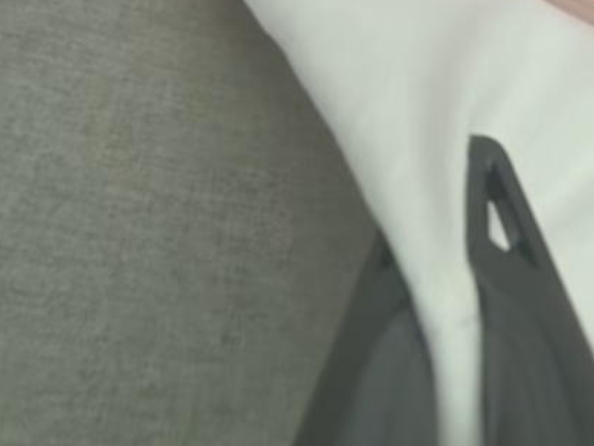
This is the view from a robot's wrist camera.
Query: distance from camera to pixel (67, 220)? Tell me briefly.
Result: Roughly 161 millimeters from the viewpoint.
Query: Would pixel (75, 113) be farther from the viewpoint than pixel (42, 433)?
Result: Yes
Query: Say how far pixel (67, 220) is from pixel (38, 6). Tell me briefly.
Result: 57 millimeters
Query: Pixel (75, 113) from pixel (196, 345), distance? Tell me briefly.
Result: Looks like 59 millimeters.
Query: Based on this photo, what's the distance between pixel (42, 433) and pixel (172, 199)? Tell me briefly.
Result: Somewhere around 50 millimeters.
